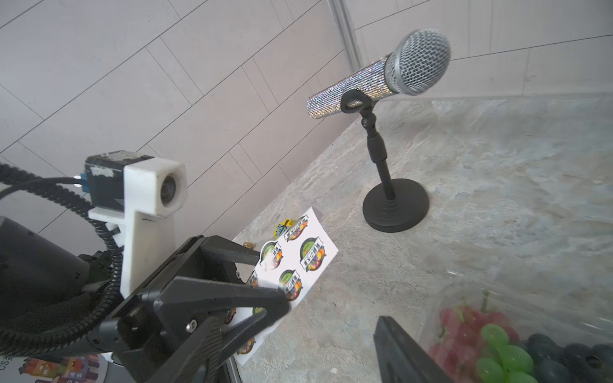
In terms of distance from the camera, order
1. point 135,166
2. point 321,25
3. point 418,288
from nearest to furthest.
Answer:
point 135,166
point 418,288
point 321,25

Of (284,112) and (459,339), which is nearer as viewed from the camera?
(459,339)

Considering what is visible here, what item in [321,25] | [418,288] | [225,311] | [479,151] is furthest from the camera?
[321,25]

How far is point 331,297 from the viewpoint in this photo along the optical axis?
36.3 centimetres

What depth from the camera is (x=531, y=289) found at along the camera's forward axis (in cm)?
24.6

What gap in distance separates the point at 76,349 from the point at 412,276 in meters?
0.363

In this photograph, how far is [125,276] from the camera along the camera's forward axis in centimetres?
14.1

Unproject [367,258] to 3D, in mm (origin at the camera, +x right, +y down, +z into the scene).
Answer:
(123, 89, 374)

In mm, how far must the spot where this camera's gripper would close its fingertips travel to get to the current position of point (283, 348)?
308

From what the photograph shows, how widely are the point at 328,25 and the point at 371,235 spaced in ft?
1.855

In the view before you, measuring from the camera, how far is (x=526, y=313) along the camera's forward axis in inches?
9.28

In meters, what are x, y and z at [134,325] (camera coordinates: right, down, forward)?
(-0.101, 0.071, 0.134)

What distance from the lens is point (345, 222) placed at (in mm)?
449

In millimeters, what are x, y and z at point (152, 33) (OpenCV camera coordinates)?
(-304, -332, 451)

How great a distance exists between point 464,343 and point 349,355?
5.73 inches

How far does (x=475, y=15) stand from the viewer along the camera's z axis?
0.408 m

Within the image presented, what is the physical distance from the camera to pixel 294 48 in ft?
1.931

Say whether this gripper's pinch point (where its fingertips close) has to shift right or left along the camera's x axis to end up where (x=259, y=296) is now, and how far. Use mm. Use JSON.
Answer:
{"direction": "left", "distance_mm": 25}

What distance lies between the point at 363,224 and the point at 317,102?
0.752ft

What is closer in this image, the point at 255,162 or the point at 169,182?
the point at 169,182

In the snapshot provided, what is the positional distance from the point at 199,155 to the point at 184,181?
18.53 inches

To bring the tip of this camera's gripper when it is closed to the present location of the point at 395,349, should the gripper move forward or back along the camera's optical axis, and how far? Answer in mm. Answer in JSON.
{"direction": "back", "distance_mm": 20}

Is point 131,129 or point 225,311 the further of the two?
point 131,129

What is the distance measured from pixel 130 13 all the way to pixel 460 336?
0.717m

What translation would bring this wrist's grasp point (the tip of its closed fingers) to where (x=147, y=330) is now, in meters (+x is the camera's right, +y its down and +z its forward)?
(-0.097, 0.025, 0.043)

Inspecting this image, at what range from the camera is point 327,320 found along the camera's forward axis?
342 mm

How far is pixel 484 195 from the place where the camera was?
0.340 metres
